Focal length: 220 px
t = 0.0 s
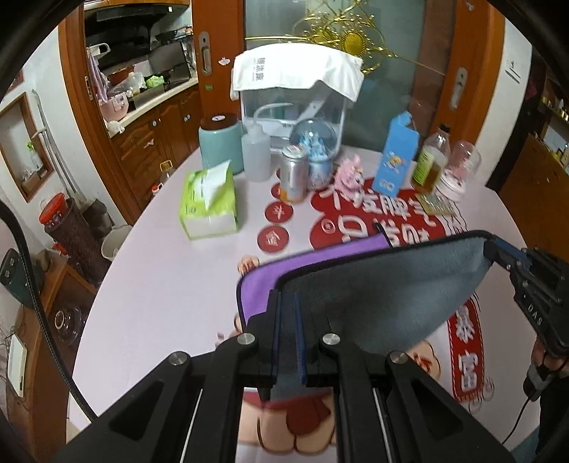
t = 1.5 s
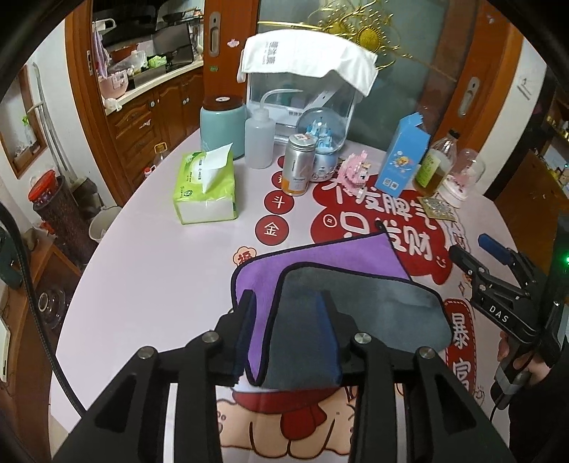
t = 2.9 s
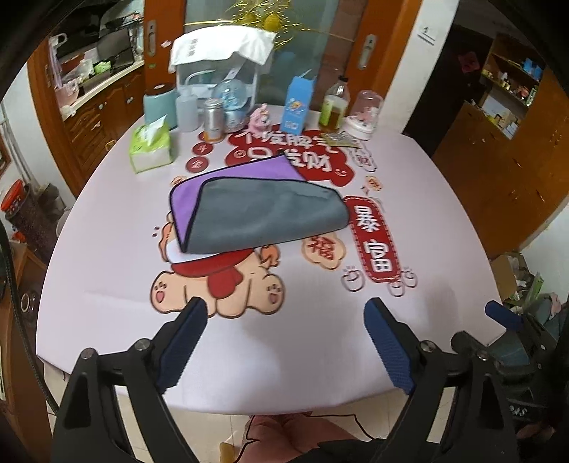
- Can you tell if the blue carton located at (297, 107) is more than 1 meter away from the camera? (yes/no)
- No.
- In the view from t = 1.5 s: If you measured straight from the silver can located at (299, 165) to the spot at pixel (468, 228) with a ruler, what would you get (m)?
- 0.502 meters.
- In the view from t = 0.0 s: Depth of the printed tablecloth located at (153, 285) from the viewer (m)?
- 0.322 meters.
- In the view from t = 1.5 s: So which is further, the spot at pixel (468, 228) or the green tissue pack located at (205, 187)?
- The spot at pixel (468, 228).
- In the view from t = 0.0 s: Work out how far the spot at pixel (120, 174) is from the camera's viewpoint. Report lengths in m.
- 0.938 meters.
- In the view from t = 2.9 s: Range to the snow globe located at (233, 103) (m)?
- 0.492 meters.
